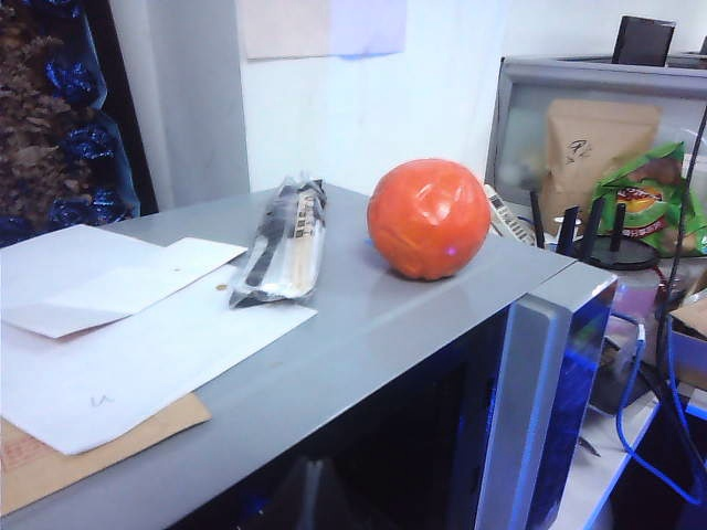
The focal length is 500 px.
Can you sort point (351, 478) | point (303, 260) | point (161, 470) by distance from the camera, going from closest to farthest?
1. point (161, 470)
2. point (303, 260)
3. point (351, 478)

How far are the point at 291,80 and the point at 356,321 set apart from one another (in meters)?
0.428

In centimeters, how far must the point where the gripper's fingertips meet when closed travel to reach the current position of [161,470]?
10.5

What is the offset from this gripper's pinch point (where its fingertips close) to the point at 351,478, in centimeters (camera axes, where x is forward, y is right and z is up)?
(32.2, 0.0, -13.9)

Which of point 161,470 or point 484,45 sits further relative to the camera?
point 484,45

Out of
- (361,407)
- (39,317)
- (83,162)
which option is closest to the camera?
(361,407)

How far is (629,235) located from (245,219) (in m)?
0.718

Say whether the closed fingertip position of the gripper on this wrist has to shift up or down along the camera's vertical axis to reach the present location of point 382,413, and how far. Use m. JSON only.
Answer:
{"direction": "down", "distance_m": 0.030}

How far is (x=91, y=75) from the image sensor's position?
516mm

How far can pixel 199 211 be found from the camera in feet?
1.382

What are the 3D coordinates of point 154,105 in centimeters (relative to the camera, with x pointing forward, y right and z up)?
(68.3, -28.3, 21.8)

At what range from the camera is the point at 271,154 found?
0.616 metres

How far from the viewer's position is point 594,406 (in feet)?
1.796

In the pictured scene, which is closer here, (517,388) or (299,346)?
(299,346)

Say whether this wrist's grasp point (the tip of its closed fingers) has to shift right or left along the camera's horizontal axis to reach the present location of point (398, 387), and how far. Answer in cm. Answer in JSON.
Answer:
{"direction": "right", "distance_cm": 2.6}

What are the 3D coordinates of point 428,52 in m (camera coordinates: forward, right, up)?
(0.781, 0.101, 0.332)

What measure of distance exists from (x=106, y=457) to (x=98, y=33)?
1.586 ft

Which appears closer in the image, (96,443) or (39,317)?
(96,443)

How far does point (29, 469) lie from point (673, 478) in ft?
2.422

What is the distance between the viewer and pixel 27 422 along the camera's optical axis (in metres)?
0.190

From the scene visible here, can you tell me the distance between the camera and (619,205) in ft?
2.708

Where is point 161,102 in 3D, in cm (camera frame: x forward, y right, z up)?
(68.6, -27.3, 22.4)

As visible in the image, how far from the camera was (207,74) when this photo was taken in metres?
0.598

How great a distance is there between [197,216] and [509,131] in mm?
944

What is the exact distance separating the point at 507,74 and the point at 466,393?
1005mm

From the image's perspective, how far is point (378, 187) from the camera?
304 millimetres

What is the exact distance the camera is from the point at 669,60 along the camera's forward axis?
185.7 cm
